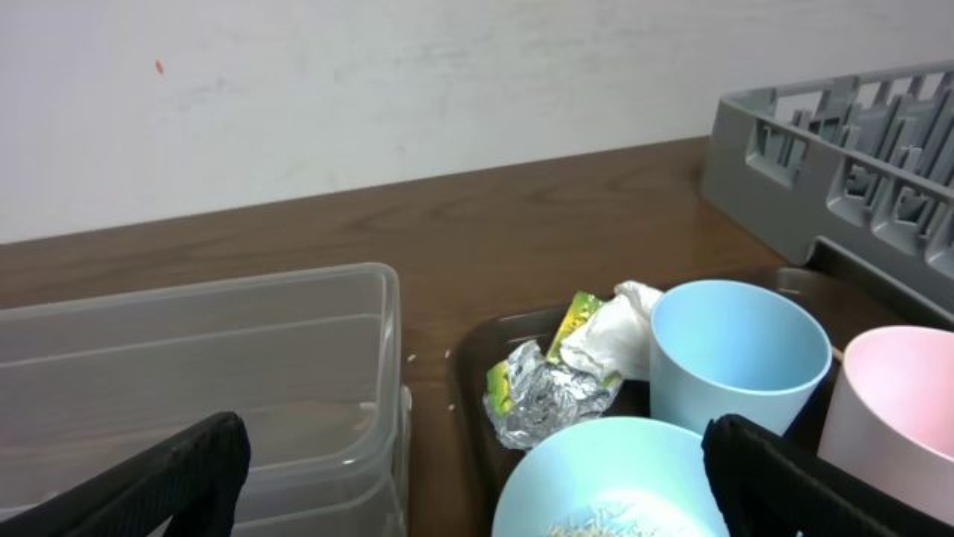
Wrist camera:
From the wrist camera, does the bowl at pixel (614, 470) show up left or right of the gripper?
Right
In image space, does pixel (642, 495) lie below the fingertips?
Yes
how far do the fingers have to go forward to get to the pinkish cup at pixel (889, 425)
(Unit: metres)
0.061 m
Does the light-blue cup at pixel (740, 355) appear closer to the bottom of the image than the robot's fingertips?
No
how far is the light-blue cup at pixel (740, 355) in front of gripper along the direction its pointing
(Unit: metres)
0.138 m
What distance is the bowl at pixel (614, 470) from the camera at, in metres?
0.227 m
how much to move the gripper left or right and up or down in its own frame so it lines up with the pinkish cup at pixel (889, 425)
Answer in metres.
Right by 0.150 m and down by 0.056 m
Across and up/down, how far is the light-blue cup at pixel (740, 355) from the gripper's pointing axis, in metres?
Right by 0.138 m and down by 0.081 m
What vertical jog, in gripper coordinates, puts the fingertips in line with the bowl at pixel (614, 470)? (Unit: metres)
Down by 0.113 m
